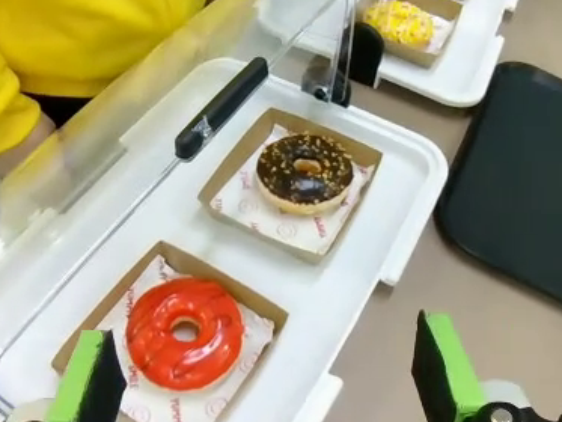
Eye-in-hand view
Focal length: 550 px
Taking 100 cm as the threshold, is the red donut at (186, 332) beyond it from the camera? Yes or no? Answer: no
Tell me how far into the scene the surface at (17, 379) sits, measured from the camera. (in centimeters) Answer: 39.8 cm
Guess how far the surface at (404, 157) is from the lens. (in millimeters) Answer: 564 mm
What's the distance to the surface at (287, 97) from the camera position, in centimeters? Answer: 59.5 cm
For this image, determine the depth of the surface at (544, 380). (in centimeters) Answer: 43.7 cm
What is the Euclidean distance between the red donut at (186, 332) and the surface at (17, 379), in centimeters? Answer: 14.8 cm
